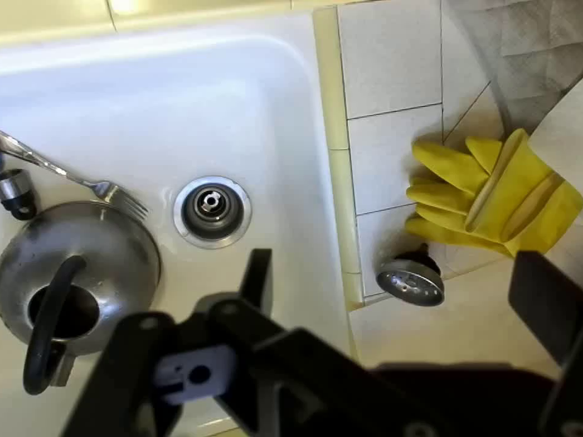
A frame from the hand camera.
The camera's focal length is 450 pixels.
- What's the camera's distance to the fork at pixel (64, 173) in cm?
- 58.2 cm
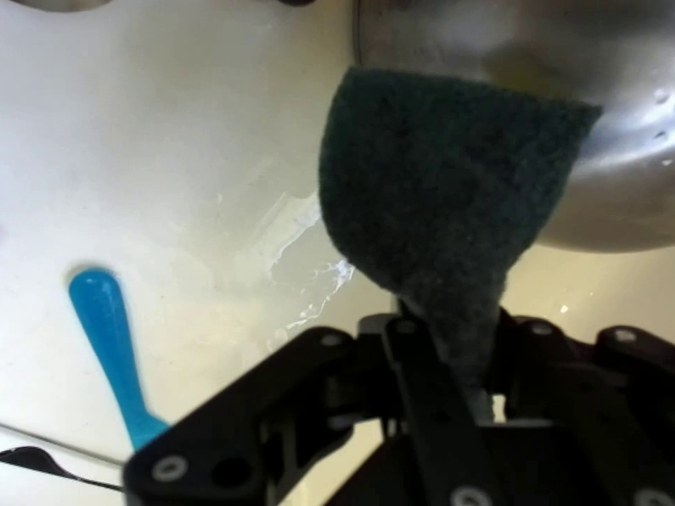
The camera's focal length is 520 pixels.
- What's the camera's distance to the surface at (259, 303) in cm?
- 27.7 cm
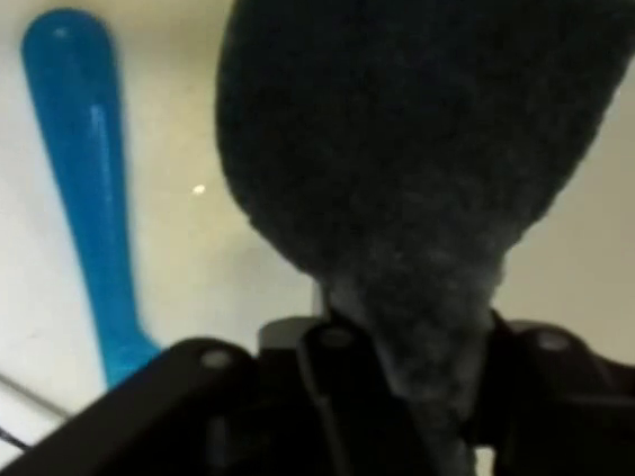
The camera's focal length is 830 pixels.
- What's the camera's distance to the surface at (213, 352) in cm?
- 12.0 cm
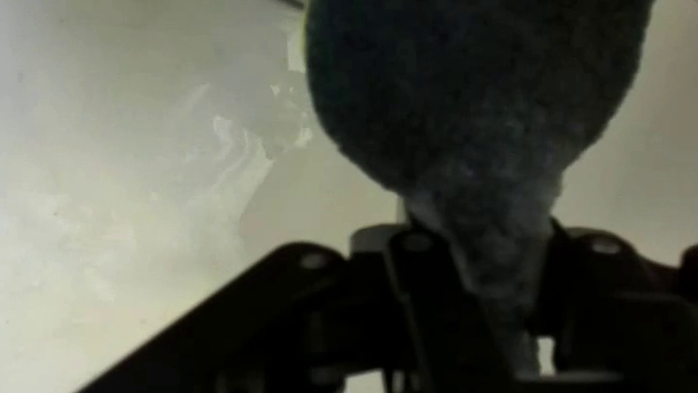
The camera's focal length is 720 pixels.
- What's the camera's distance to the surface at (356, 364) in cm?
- 12.6 cm
